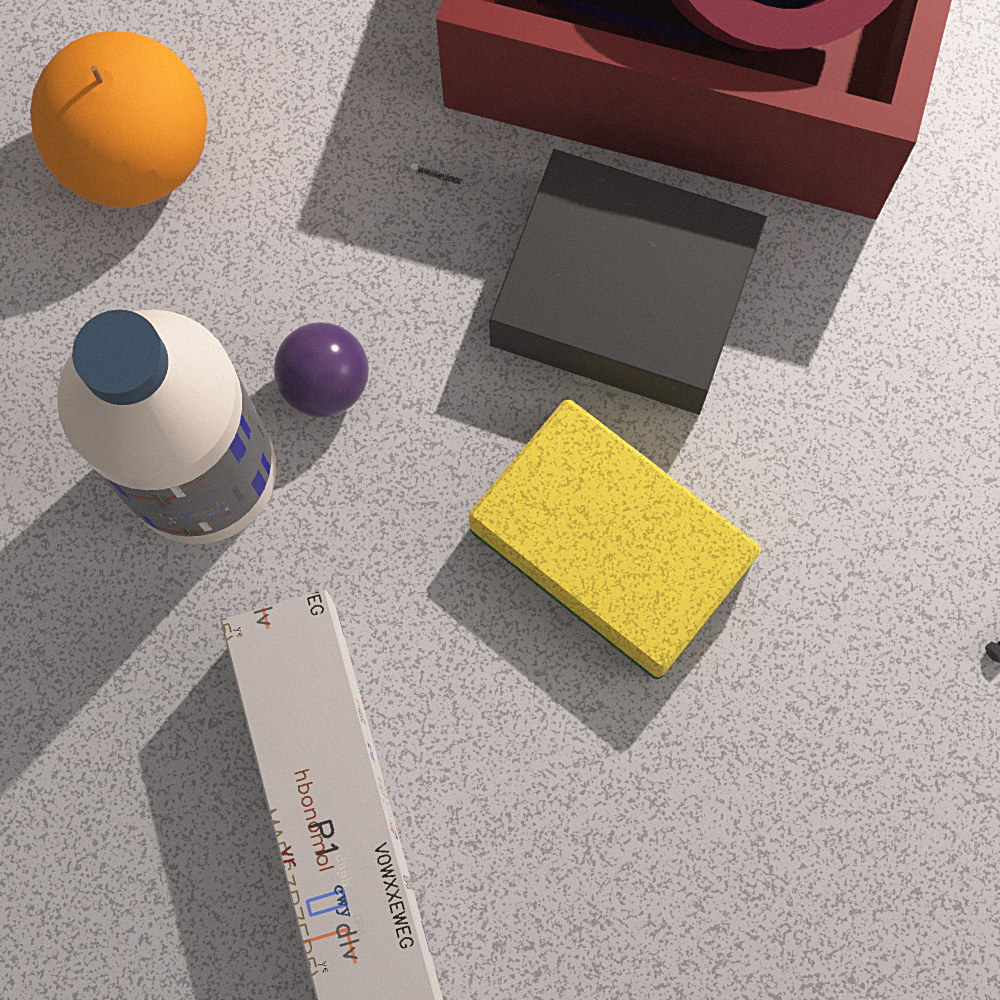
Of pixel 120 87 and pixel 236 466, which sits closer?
pixel 236 466

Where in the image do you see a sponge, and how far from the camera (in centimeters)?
[612,538], 66.5 centimeters

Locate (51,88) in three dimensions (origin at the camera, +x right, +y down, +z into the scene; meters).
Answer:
(-0.185, -0.170, 0.677)

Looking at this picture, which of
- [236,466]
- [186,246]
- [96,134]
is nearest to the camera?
[236,466]

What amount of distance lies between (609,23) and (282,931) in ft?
1.39

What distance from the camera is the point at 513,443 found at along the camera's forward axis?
70.3 cm

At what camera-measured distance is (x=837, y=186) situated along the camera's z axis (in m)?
0.71

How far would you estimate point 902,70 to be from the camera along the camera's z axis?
661 mm

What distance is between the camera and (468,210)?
72.9 cm

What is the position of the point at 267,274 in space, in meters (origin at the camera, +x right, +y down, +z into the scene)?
(-0.102, -0.099, 0.723)

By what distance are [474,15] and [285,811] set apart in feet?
1.07

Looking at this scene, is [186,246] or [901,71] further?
[186,246]

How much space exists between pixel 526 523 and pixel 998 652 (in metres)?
0.20

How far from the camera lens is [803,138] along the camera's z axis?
0.68 meters

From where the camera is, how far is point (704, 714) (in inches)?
26.50

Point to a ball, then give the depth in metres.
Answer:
(321, 369), 0.671 metres

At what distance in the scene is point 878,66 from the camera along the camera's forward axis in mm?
742

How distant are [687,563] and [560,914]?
0.15 metres

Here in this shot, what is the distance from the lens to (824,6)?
64.6cm
